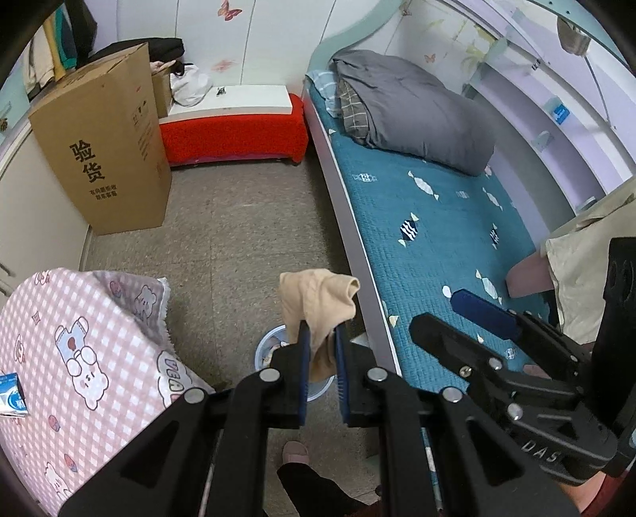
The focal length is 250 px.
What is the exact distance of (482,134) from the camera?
905 mm

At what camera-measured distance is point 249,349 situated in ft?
3.00

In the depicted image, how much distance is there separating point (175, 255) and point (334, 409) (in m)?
0.98

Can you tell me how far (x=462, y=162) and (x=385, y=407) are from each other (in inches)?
51.99

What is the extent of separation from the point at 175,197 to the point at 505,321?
1412mm

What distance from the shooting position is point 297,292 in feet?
0.41

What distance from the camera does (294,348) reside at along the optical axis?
9.7 centimetres

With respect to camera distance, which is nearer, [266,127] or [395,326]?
[395,326]

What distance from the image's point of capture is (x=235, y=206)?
1186 millimetres

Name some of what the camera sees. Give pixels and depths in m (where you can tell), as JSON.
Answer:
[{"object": "pink checked bear cloth", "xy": [80, 358]}, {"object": "red bench", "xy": [234, 135], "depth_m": 1.065}, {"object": "tall cardboard box", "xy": [103, 159]}, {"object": "small white trash bin", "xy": [267, 350]}, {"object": "teal quilt", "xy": [437, 222], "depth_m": 0.867}, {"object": "beige sock", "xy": [318, 302], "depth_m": 0.118}]

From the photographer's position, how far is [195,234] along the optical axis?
42.05 inches

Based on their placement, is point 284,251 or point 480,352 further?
point 284,251

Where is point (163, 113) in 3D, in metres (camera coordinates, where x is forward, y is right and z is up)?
(0.835, -0.761, 0.742)

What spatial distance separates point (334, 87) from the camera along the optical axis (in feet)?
3.38

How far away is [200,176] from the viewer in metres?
1.21

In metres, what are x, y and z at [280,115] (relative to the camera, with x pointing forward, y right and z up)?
(1.059, -0.201, 0.758)

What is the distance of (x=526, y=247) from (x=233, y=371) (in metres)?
1.59

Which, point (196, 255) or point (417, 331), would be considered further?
point (196, 255)
